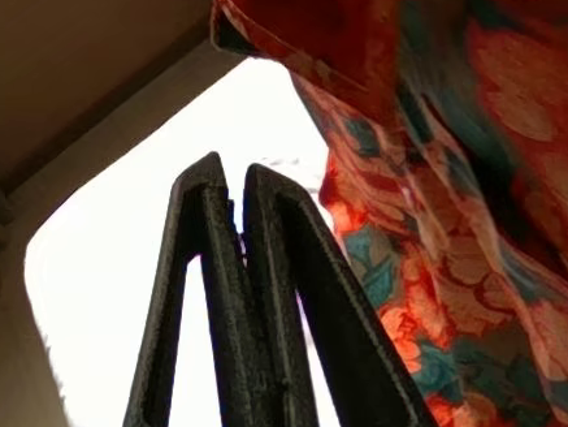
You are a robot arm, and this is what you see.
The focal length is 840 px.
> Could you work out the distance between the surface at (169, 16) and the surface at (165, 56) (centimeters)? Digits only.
9.7
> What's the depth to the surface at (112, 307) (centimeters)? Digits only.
88.6
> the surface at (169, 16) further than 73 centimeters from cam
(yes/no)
Yes.
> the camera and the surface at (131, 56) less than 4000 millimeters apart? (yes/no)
Yes.
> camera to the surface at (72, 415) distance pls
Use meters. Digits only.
0.845
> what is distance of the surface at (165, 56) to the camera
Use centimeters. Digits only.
179.9
